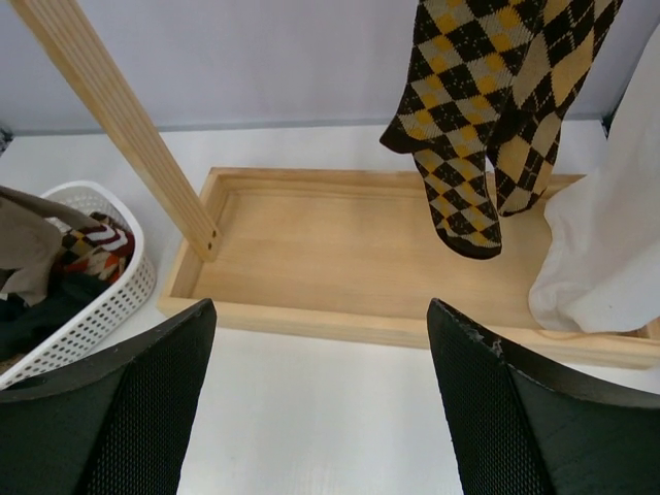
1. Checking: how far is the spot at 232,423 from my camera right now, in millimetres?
463
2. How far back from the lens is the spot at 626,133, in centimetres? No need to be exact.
38
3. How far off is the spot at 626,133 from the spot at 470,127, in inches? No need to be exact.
8
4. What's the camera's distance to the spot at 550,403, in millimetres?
70
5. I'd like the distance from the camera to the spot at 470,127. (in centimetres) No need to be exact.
30
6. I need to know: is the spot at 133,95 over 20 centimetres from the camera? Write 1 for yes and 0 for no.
1
